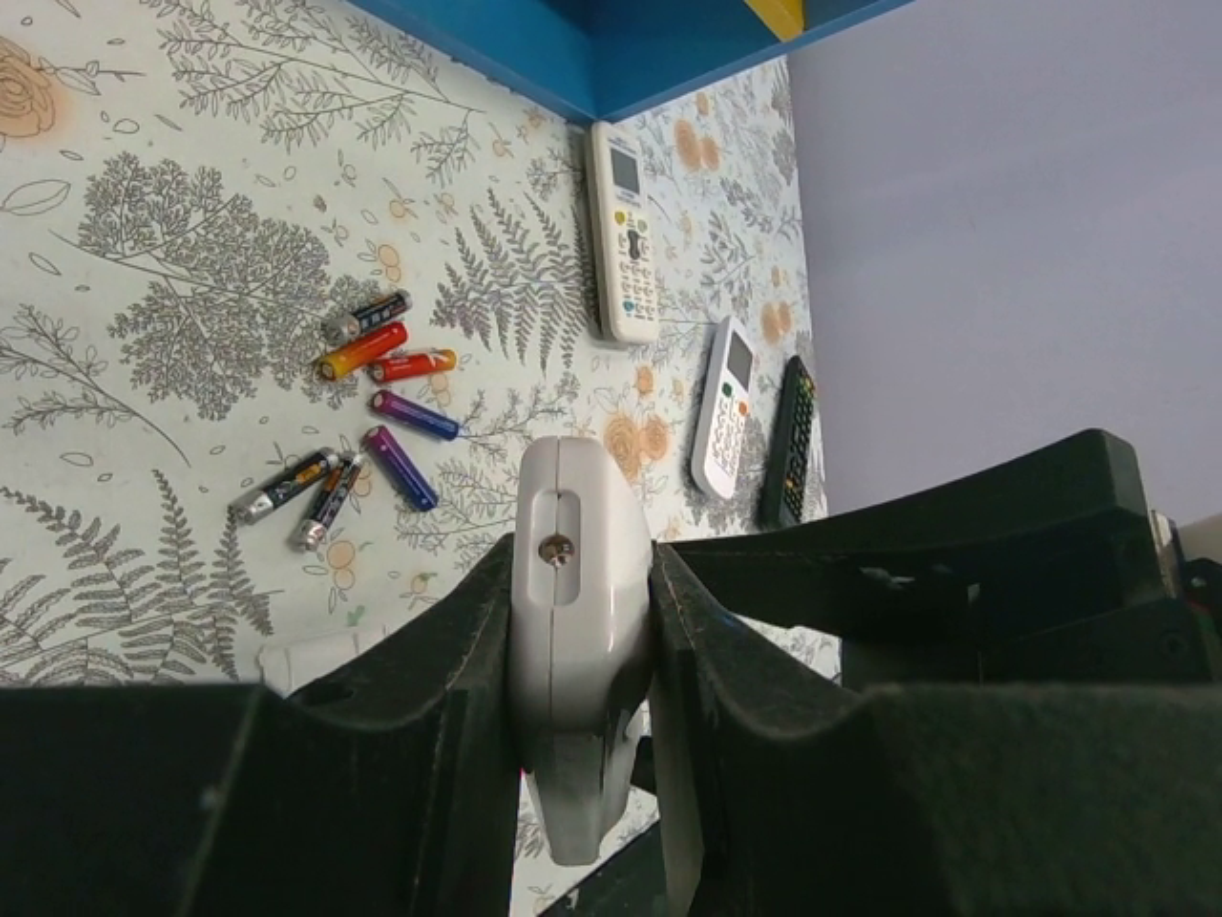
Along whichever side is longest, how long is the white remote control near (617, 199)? 13.1 centimetres
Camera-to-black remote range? 62.1 centimetres
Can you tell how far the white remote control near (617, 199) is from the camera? 44.6 centimetres
